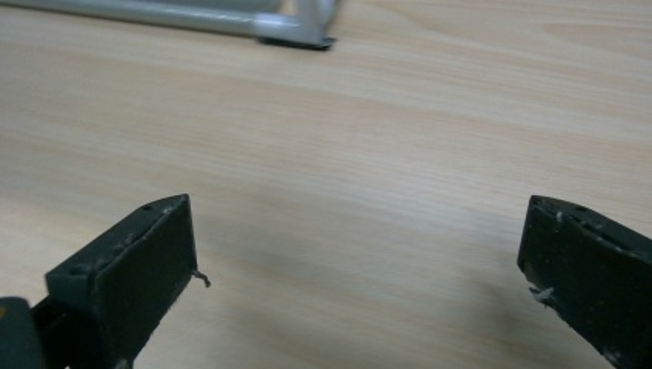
The range from the camera to the spot at (308, 249) is 12 centimeters.
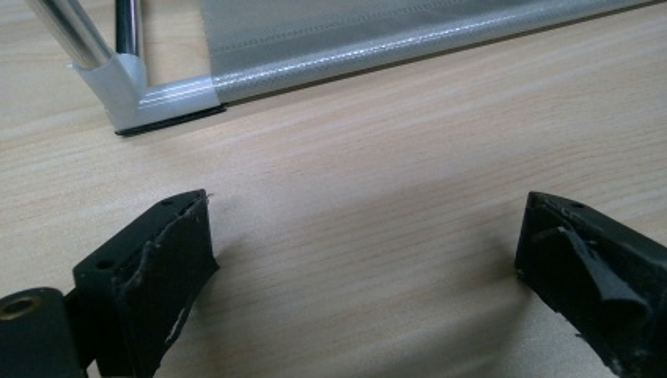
The range from the camera to the spot at (617, 43) is 14 centimeters.
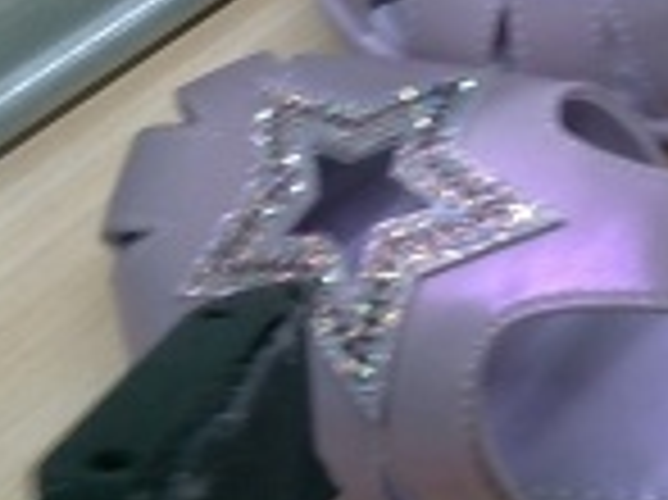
The range from the camera to the spot at (284, 184) is 12 centimeters.
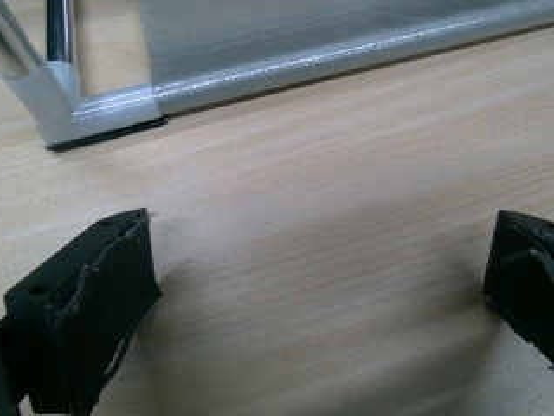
The range from the camera to the spot at (321, 71) is 13 centimeters.
